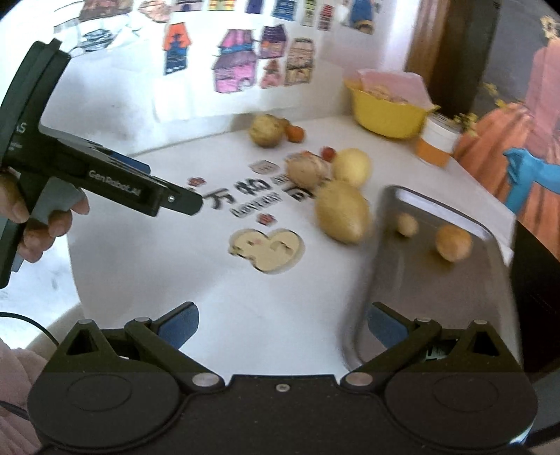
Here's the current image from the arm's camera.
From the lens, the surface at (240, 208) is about 292 mm away.
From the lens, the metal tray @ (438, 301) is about 232 mm away.
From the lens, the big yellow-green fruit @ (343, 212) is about 249 mm away.
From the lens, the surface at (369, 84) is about 472 mm away.
